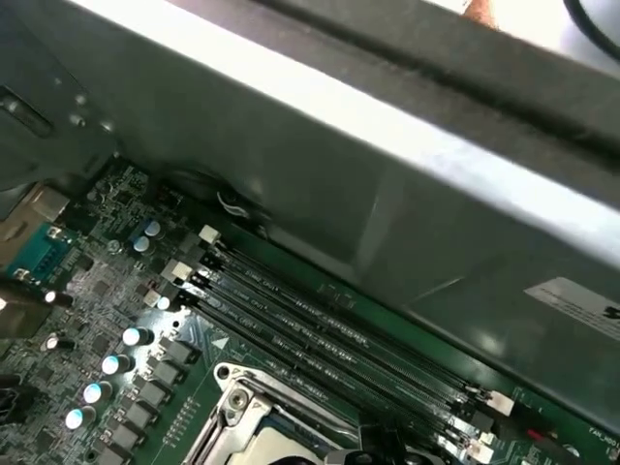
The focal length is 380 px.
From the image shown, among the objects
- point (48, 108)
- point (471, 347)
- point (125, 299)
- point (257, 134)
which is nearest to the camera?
point (257, 134)

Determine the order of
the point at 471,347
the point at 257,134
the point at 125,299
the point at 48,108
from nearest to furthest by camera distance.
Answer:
the point at 257,134 < the point at 48,108 < the point at 471,347 < the point at 125,299

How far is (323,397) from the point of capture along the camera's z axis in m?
0.168

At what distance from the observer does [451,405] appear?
0.166 metres

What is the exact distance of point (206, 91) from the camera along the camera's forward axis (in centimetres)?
8.1

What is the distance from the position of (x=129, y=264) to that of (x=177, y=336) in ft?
0.140

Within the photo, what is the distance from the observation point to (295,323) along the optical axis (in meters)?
0.177

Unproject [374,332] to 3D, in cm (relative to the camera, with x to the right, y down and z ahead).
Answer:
(3.0, 4.4, 17.6)

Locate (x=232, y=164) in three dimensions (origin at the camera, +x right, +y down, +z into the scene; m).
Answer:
(-0.023, -0.022, 0.117)

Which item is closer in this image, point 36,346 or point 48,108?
point 48,108

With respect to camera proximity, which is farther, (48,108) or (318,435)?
(318,435)

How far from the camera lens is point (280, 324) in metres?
0.177

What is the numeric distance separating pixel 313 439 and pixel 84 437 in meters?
0.099

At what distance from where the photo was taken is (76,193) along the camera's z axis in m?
0.187

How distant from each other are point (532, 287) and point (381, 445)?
2.42 inches

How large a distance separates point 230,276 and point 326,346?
0.182 feet

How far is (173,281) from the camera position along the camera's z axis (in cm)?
17.8

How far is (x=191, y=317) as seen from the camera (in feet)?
0.583

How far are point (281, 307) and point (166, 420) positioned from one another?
7.0 cm

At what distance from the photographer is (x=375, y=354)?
6.82 inches

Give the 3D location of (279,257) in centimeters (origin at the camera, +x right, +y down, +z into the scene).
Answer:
(-1.4, 1.0, 18.4)

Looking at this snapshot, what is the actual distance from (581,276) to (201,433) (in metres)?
0.153

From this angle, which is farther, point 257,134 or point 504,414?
point 504,414
